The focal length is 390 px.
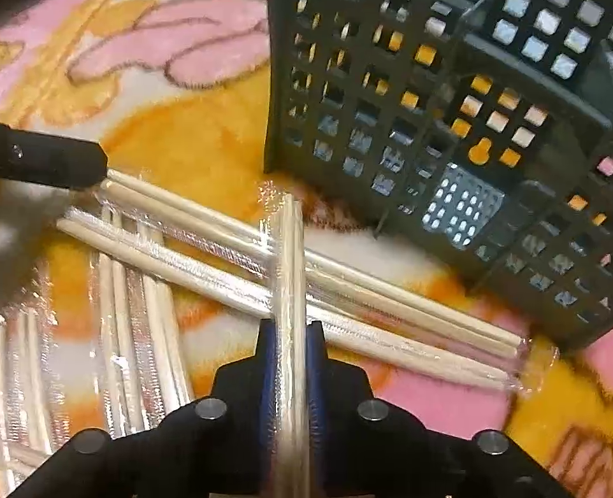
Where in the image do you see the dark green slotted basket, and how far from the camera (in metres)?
(485,74), 0.092 metres

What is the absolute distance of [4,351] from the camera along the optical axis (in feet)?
0.387

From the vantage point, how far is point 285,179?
0.583ft

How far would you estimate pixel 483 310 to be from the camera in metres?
0.154

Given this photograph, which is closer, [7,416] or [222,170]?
[7,416]

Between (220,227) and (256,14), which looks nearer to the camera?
(220,227)

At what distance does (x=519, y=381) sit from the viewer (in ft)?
0.456

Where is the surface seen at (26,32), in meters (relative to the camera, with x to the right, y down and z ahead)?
(-0.253, -0.196, 0.246)

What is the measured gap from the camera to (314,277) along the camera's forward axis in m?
0.150

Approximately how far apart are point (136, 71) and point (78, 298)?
0.510 ft

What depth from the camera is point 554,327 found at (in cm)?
14.5

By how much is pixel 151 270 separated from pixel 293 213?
6.1 cm

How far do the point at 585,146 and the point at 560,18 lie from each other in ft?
0.243

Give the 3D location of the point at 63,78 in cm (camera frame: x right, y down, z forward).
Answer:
(-16.4, -11.5, 20.9)

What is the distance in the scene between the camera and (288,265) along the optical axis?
140 millimetres

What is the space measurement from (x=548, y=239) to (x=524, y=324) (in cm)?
5.1

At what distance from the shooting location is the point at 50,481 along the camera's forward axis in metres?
0.051

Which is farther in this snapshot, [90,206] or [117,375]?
[90,206]
